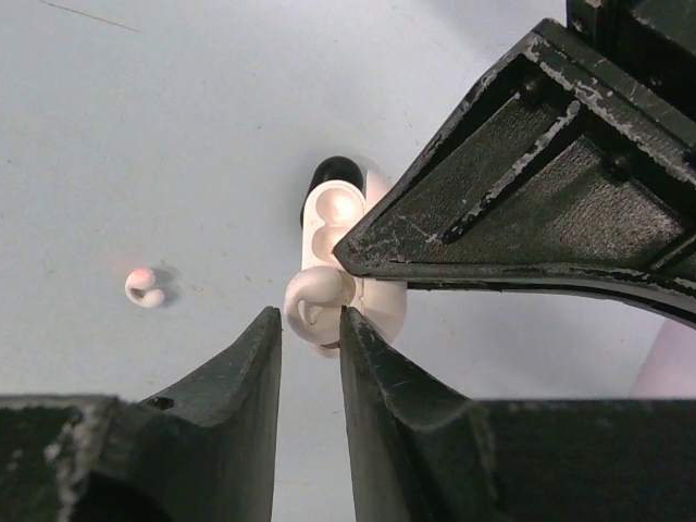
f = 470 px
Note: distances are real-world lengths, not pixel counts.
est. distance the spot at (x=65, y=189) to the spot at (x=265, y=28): 6.9 inches
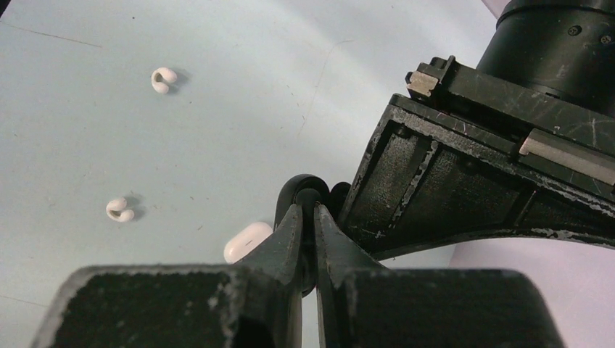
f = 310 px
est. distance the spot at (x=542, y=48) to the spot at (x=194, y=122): 13.0 inches
